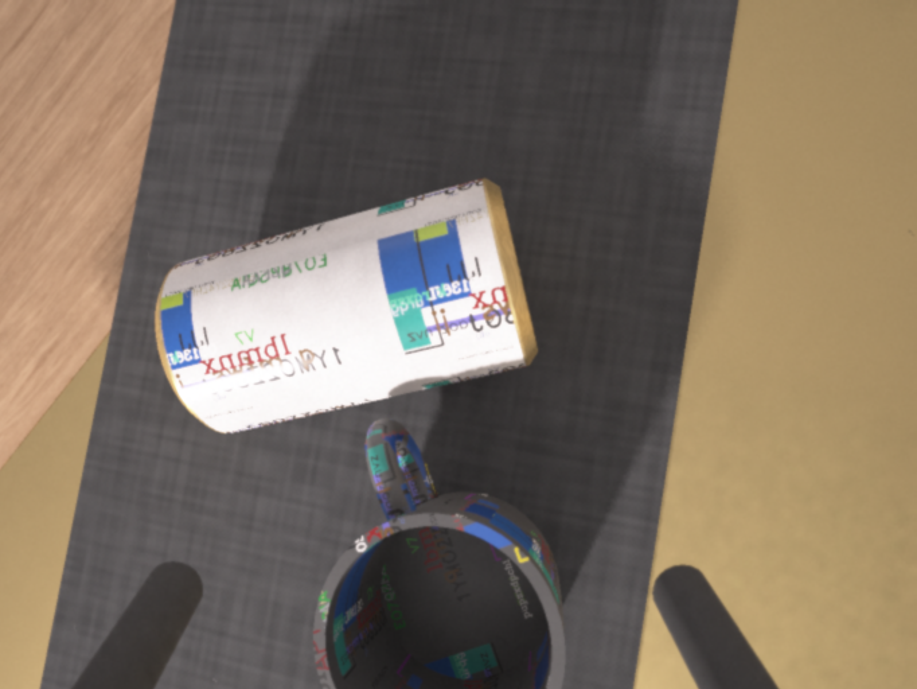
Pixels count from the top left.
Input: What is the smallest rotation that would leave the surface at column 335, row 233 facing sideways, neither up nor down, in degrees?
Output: Around 50 deg
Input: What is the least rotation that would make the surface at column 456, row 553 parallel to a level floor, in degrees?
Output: Around 0 deg
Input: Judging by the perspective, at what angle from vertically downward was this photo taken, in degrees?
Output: Around 11 deg
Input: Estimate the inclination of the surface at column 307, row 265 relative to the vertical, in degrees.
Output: Around 71 deg
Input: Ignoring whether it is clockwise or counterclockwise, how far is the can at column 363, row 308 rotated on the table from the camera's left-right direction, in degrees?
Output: Around 12 deg
